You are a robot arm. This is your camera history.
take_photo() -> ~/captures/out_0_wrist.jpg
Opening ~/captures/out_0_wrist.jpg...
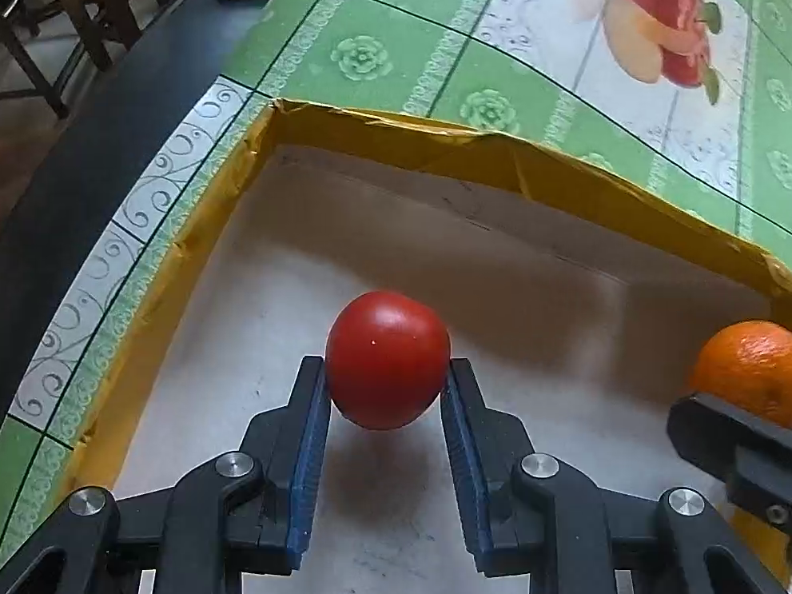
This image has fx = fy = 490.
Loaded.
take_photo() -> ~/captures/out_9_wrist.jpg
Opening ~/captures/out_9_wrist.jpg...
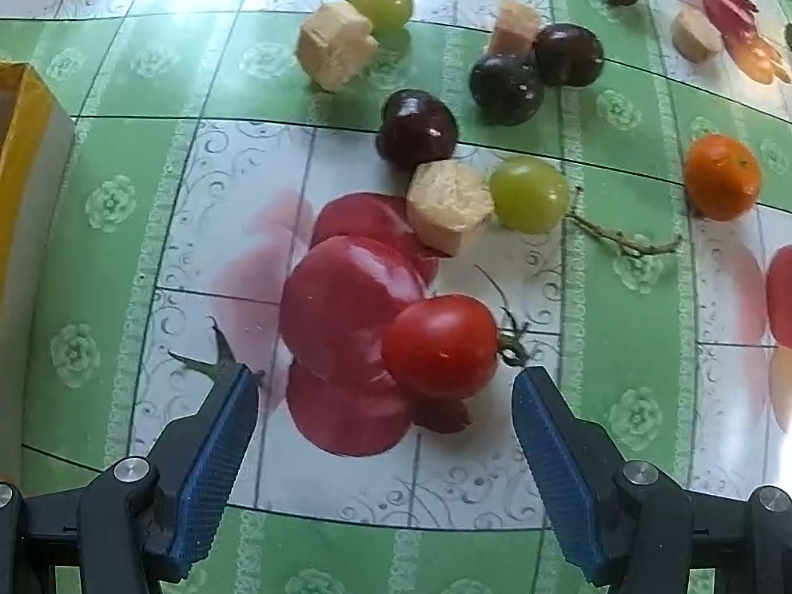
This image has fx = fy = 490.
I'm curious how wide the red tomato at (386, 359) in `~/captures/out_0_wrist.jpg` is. 2.8 cm
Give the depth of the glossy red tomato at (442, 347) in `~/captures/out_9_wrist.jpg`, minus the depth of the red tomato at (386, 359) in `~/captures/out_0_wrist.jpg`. 2.8 cm
